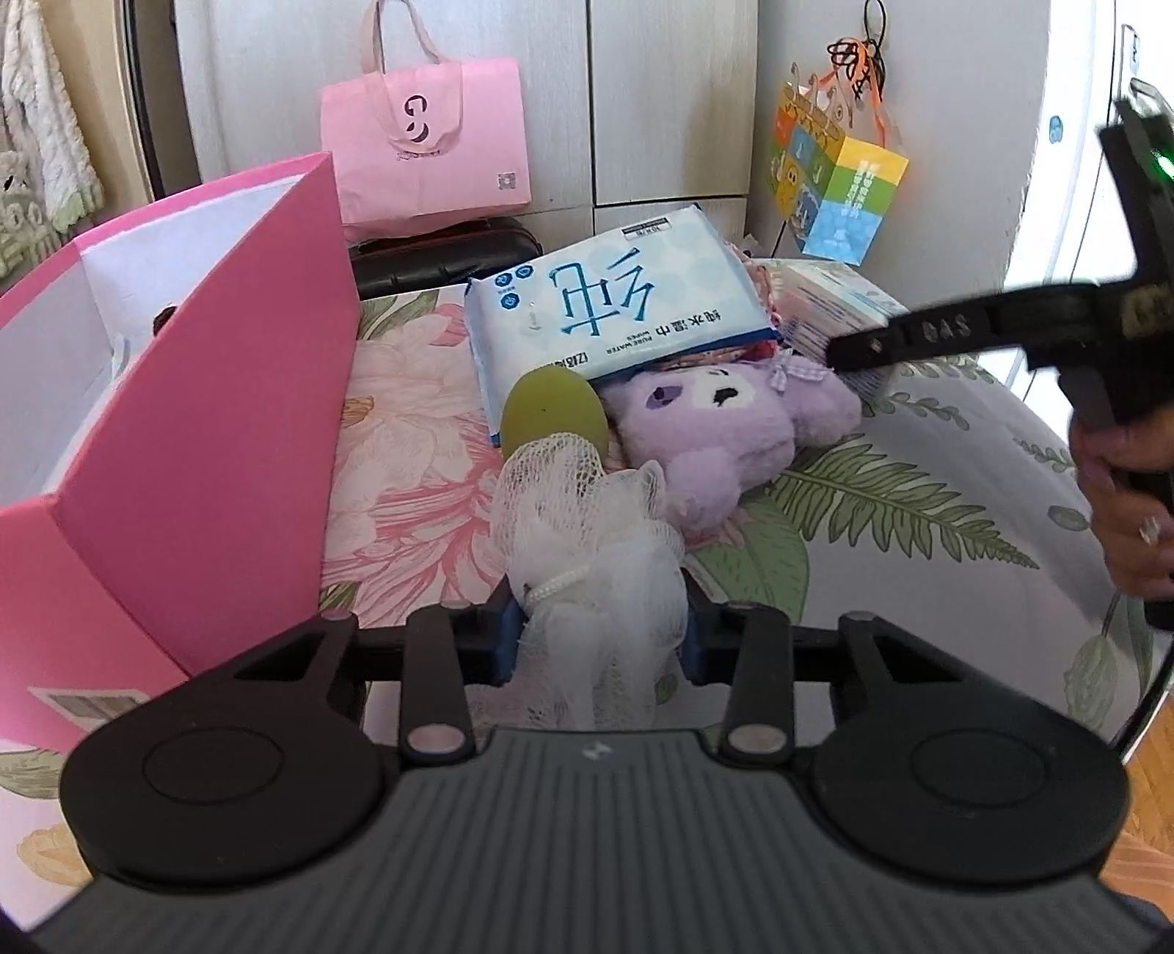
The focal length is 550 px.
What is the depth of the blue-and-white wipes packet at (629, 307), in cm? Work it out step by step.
Physical span ≈ 12.3 cm
Opposite edges: (476, 365), (742, 265)
Span in pixels = √((742 − 476)² + (365 − 265)²) = 284 px
Distance from the camera = focal length × physical span / span in pixels = 550 × 12.3 / 284 = 23.8 cm
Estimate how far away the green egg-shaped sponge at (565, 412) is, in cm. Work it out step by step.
Physical span ≈ 3.6 cm
Opposite edges: (502, 412), (604, 412)
Span in pixels = 604 − 502 = 102 px
Distance from the camera = focal length × physical span / span in pixels = 550 × 3.6 / 102 = 19.4 cm
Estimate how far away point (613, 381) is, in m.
0.217
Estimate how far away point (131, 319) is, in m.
0.264
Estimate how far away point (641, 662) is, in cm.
11.8
